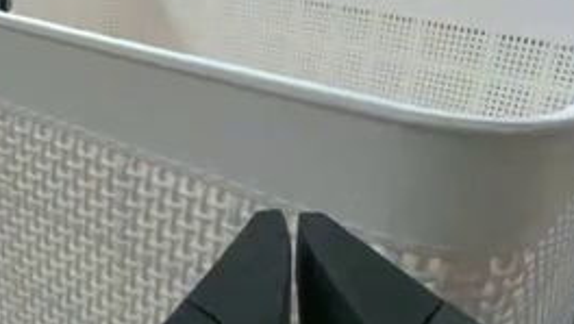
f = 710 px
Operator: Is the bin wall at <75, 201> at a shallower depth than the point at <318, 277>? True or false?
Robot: false
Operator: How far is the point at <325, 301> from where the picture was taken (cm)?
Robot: The point at <325, 301> sits about 8.5 centimeters away.
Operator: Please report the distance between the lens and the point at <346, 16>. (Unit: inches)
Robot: Around 15.9 inches.
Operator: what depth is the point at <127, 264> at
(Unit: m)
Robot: Maybe 0.162 meters.
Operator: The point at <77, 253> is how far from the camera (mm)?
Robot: 171 millimeters or so.
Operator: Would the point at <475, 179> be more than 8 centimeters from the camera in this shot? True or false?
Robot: true
